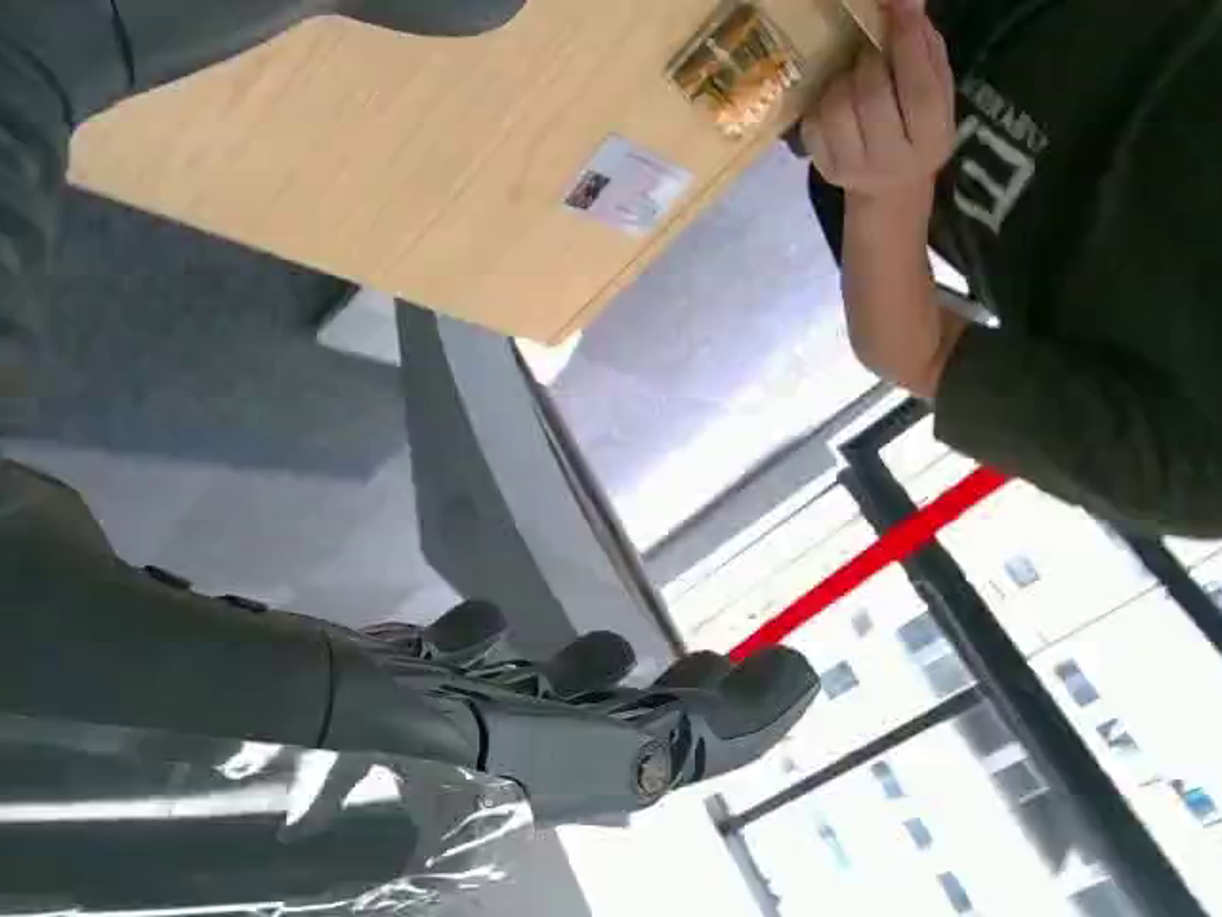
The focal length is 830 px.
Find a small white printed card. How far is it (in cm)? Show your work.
Pixel: (625, 186)
Endpoints: (609, 225), (647, 150)
Apparent size = sqrt((647 - 609)^2 + (225 - 150)^2) = 84 px
Physical size ≈ 5.3 cm
Distance from the camera = focal length * physical size / apparent size = 830 * 5.3 / 84 = 52.4 cm
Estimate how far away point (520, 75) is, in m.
0.406
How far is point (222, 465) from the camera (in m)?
1.866
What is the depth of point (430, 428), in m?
1.454
